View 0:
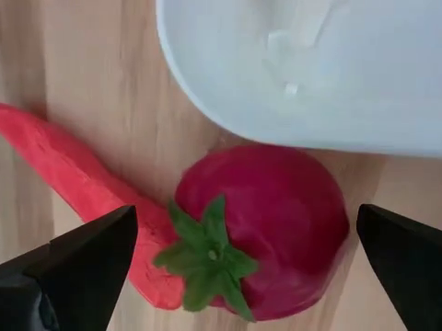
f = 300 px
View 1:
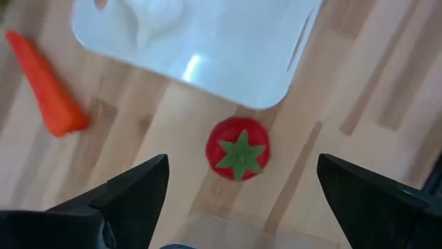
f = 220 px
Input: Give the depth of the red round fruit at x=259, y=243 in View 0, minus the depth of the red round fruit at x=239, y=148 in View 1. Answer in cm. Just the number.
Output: -11.6
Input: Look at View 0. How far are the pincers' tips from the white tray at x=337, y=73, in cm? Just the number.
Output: 7.2
